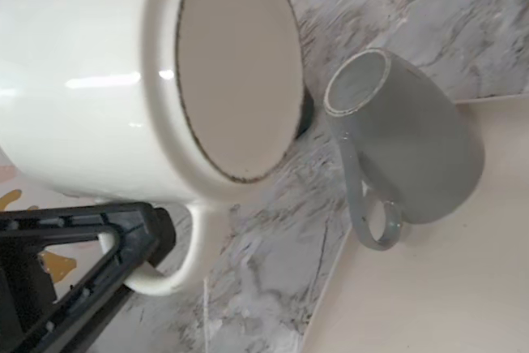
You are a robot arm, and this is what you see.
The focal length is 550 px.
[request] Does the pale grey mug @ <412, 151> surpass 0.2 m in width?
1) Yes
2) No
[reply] 2
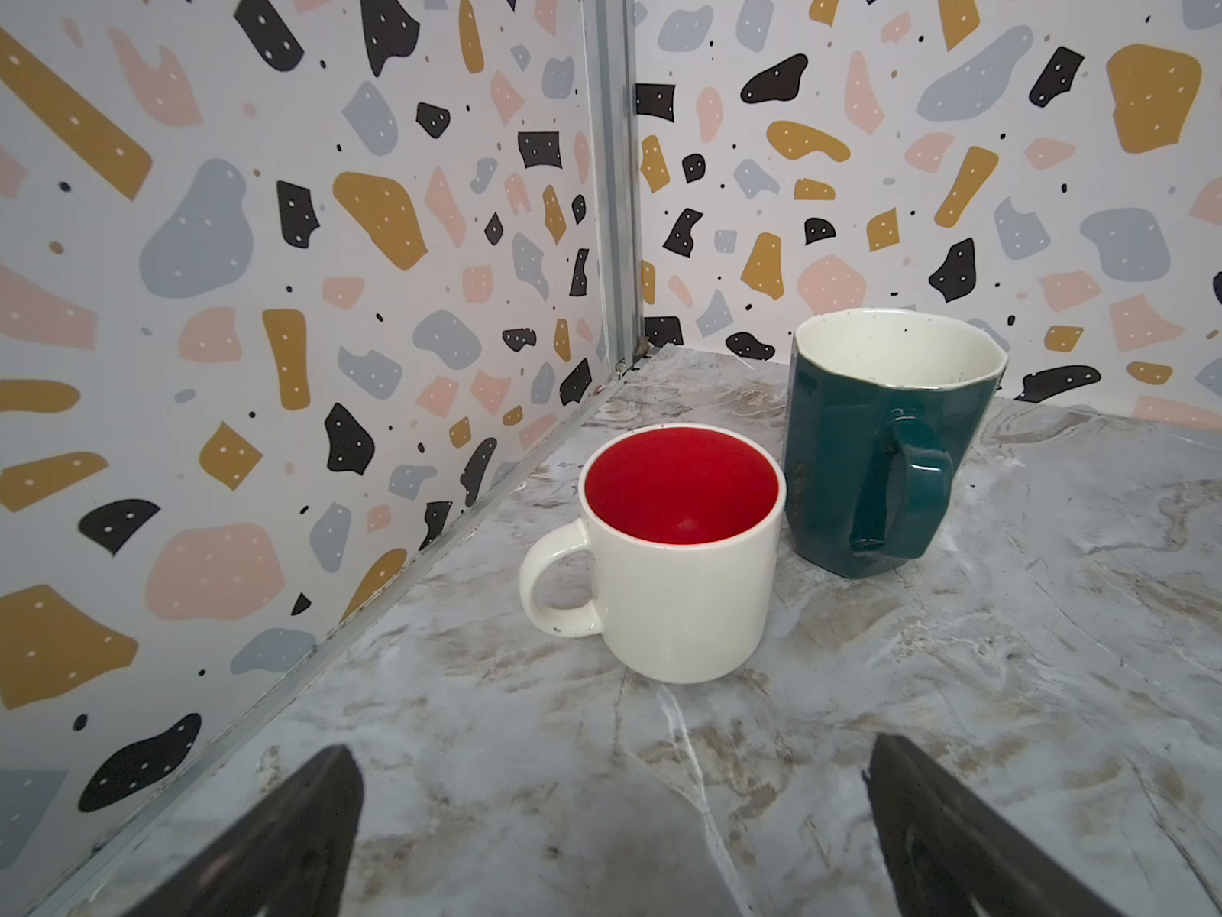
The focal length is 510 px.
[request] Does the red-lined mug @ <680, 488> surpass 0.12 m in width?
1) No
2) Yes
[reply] 1
